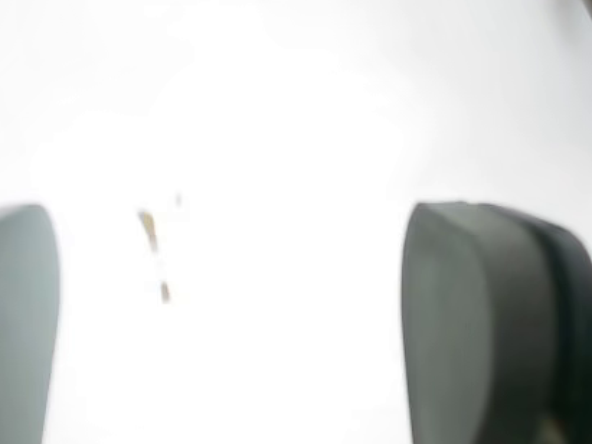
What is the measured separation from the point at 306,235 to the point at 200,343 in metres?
0.050

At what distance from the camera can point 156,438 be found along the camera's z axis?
206mm

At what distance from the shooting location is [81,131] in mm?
210

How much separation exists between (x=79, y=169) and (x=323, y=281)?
0.082m

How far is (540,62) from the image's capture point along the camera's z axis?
1.043 ft

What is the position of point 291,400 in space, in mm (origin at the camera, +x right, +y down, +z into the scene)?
(-2, 54, 231)

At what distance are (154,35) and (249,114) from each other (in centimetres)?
3.6

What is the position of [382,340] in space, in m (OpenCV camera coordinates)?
(0.027, 0.039, 0.253)

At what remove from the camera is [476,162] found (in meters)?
0.290

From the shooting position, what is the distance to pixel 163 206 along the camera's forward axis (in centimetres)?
22.0

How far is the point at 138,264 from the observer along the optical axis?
0.698ft

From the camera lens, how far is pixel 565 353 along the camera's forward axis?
81 mm

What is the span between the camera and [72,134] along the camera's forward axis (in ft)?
0.686

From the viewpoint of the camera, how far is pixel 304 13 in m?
0.259

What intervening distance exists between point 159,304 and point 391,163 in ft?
0.320

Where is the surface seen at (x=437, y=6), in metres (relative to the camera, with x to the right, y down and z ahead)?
(0.050, -0.076, 0.292)

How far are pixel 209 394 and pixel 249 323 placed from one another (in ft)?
0.080
